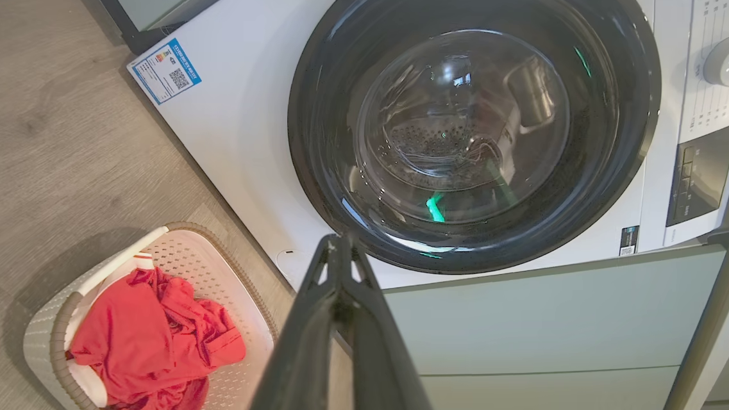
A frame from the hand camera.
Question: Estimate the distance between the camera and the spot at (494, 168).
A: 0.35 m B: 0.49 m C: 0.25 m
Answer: B

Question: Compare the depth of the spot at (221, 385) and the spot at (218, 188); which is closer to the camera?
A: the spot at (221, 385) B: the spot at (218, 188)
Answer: A

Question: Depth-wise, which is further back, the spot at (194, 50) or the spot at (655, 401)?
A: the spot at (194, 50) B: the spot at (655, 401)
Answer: B

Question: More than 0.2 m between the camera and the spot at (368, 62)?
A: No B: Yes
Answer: B

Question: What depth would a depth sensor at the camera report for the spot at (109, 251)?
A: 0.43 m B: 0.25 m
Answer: A

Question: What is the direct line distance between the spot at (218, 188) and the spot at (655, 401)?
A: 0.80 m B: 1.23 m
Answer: B

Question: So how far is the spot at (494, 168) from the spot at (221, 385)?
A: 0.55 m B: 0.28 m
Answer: A

